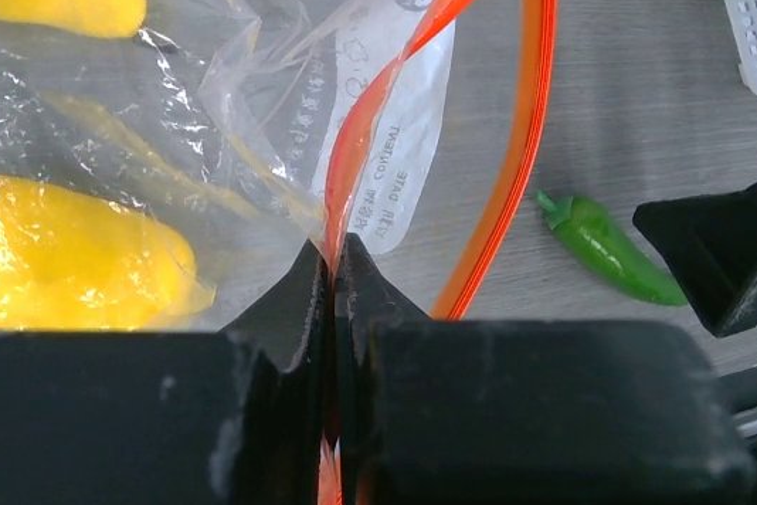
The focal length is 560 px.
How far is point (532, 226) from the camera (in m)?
0.344
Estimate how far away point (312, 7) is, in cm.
28.4
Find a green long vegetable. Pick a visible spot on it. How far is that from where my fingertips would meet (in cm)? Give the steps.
Where the fingertips would meet: pixel (336, 244), depth ≈ 14.9 cm
Green long vegetable: pixel (579, 222), depth ≈ 33.1 cm
Ahead = object depth - fingertip depth = 33.1 - 14.9 = 18.2 cm
Right of the fingertips ≈ 14.1 cm
Down from the fingertips ≈ 0.9 cm
Total distance = √(ahead² + right² + down²) = √(18.2² + 14.1² + 0.9²) = 23.0 cm
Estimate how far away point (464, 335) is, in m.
0.034
